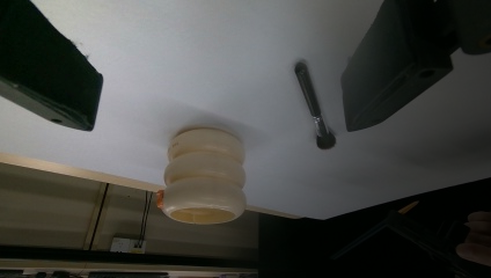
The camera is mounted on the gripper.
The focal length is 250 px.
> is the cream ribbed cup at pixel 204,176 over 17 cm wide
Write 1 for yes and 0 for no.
0
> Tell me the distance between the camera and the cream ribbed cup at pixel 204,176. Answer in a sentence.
Its depth is about 27.8 cm.
